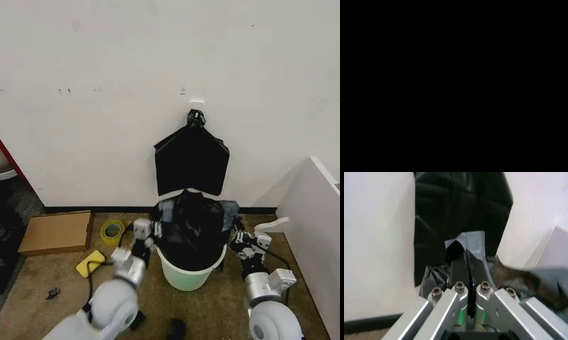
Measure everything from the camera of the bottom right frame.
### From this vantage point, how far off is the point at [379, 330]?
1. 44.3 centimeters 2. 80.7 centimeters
1

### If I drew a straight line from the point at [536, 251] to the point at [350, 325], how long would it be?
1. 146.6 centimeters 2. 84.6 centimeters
2

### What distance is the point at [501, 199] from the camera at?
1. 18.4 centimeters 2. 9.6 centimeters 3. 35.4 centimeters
3

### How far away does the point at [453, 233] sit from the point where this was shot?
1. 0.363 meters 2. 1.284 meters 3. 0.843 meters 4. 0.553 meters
1

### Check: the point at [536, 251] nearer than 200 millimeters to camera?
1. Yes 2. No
2

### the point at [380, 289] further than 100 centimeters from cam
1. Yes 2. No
2

